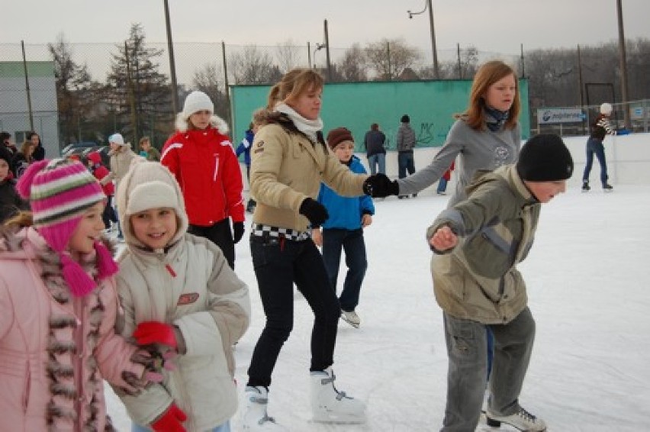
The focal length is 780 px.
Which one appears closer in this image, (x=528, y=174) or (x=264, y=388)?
(x=528, y=174)

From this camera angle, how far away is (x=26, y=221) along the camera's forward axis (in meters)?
1.99

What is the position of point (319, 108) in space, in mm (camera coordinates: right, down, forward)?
(-25, -471, 3402)

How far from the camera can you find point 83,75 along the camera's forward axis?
866 inches

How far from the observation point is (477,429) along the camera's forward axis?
10.9ft

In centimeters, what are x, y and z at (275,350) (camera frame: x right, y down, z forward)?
(-21, 58, 336)

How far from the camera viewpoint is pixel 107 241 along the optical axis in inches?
84.6

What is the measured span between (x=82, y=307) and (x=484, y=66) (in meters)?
2.10

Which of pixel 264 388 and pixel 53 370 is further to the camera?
pixel 264 388

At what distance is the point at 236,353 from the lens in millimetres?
4762

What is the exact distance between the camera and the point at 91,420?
6.42ft

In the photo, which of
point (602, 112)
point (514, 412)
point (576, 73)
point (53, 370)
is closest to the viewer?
point (53, 370)

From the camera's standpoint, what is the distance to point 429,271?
7.33 meters

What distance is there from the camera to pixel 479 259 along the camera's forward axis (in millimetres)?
2785

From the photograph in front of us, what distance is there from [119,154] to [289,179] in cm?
751

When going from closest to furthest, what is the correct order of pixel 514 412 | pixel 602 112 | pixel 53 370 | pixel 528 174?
1. pixel 53 370
2. pixel 528 174
3. pixel 514 412
4. pixel 602 112

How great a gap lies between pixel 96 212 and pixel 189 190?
2715 millimetres

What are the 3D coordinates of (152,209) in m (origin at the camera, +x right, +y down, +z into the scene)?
(-0.48, -0.02, 2.18)

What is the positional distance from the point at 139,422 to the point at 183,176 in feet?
8.87

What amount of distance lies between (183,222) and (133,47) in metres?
20.3

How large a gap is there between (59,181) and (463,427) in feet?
5.48

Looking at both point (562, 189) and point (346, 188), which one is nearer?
point (562, 189)

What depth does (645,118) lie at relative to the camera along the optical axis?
19.7 m
